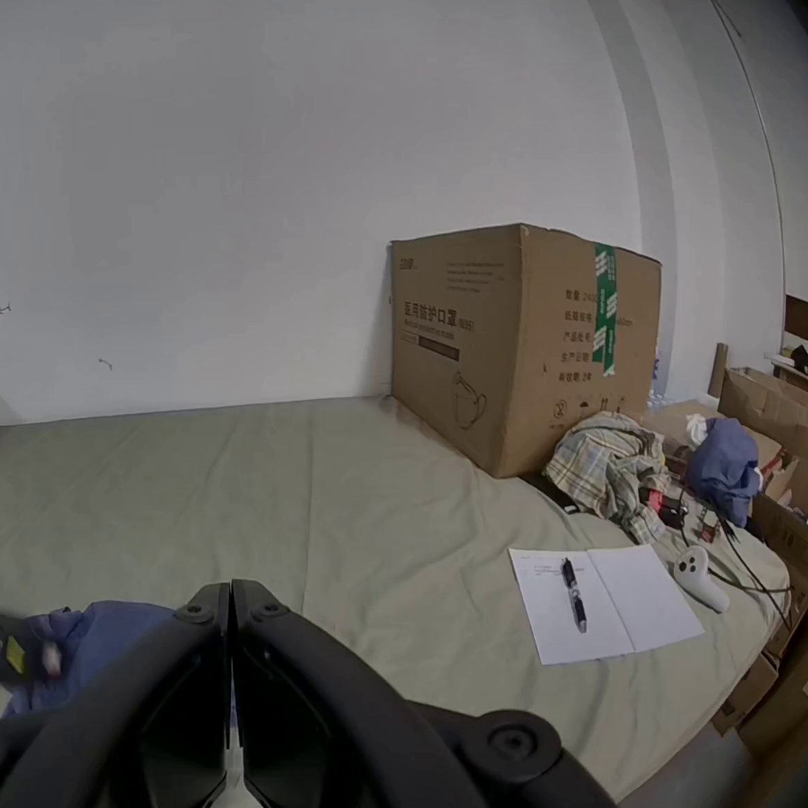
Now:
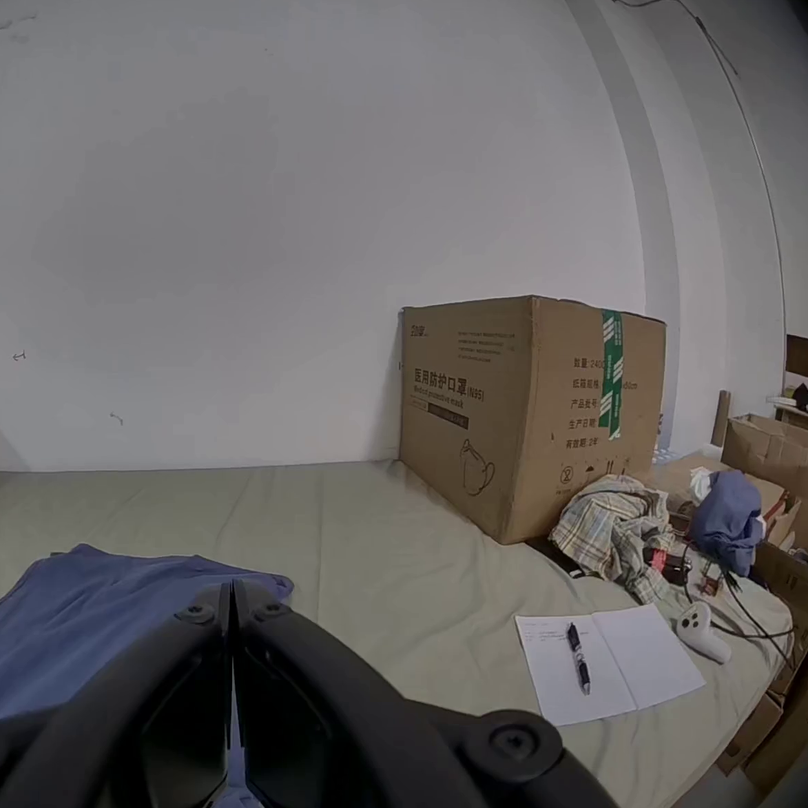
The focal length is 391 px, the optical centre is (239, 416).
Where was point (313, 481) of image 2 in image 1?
[304, 416]
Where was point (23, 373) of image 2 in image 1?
[9, 326]
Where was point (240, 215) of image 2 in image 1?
[220, 152]
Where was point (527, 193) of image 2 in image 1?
[518, 130]
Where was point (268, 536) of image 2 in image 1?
[258, 471]
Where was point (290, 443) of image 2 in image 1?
[280, 381]
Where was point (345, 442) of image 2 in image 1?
[336, 378]
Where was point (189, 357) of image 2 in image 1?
[174, 297]
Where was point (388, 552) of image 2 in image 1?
[379, 484]
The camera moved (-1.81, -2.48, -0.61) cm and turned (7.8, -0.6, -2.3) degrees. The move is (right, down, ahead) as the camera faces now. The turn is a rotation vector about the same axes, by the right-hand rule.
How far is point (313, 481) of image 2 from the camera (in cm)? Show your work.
Same point in image 1: (304, 416)
Lens distortion: small
Without the rotation = (304, 416) rotated by (-7.8, 0.6, 2.3) degrees = (308, 472)
Shift in y = 472 - 481 = -9 px, too small to triangulate
Depth by eye ≈ 106.4 cm
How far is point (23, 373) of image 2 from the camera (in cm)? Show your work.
Same point in image 1: (9, 326)
Lens distortion: too large to triangulate
Depth by eye ≈ 116.9 cm
